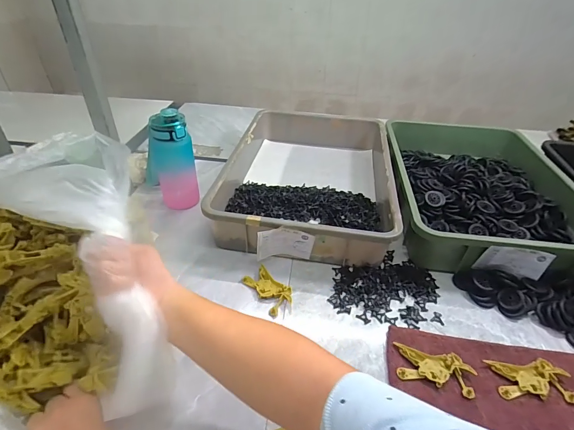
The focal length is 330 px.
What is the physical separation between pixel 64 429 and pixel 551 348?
0.671 m

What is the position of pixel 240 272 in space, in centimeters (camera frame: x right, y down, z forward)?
(-8.6, 10.6, 61.6)

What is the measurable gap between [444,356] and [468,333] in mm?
83

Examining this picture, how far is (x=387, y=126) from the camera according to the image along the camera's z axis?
37.68 inches

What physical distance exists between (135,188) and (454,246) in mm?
720

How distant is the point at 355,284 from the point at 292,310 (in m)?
0.123

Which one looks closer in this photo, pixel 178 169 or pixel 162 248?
pixel 162 248

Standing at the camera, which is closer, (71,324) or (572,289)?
(71,324)

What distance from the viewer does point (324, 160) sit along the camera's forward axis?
98.1 cm

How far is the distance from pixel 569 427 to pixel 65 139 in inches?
33.17

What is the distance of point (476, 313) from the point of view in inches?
22.20

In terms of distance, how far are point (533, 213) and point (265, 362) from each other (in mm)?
699

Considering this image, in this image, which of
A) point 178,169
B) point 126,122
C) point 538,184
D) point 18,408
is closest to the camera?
point 18,408

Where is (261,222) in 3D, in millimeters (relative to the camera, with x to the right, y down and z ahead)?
(-44, 13, 581)

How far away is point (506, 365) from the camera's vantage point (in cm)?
47.3

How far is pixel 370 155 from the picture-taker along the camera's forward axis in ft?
3.246

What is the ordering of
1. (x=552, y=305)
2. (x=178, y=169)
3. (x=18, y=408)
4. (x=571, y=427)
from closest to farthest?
(x=18, y=408), (x=571, y=427), (x=552, y=305), (x=178, y=169)

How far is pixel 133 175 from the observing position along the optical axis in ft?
2.683

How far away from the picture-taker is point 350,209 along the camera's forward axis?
0.742 meters

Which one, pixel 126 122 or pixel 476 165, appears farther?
pixel 126 122

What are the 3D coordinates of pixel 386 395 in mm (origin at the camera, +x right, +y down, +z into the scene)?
(85, 154, 285)

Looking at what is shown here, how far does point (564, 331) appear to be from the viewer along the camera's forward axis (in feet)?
1.753

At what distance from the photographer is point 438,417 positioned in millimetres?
253
